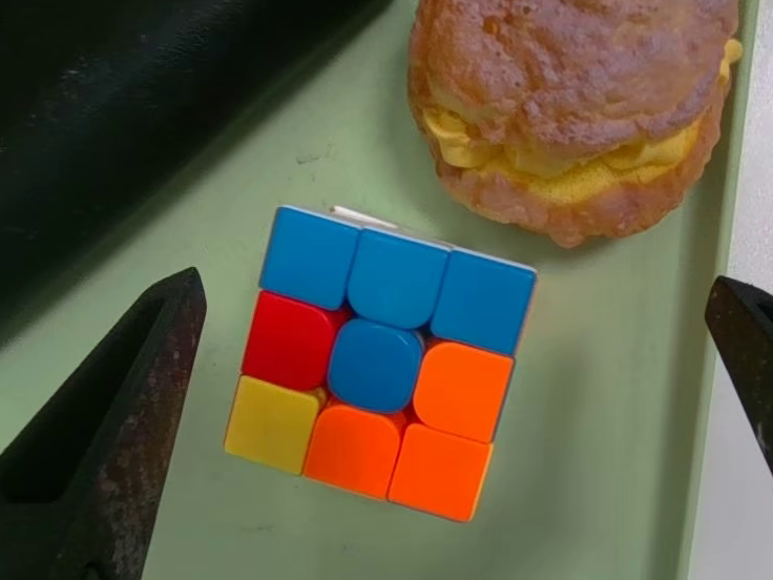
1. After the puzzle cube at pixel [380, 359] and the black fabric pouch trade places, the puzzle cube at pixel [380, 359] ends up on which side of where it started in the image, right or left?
left
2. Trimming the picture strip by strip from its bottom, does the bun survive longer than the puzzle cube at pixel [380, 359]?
yes
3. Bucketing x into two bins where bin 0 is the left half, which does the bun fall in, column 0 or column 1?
column 1
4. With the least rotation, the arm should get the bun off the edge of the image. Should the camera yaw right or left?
left
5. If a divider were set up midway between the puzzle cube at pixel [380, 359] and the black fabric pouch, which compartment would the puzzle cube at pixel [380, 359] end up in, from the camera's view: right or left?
right
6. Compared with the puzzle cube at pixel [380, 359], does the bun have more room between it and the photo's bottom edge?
yes
